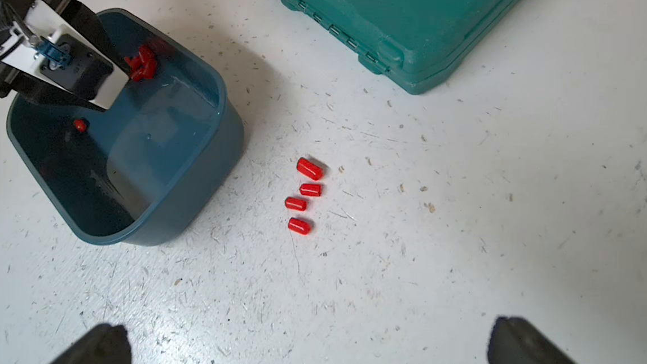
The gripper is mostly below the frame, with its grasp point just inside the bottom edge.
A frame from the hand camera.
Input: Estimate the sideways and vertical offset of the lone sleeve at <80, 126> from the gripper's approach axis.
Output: Left 25.0 centimeters, down 9.8 centimeters.
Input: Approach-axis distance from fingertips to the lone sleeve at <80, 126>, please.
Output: 31.9 centimeters.
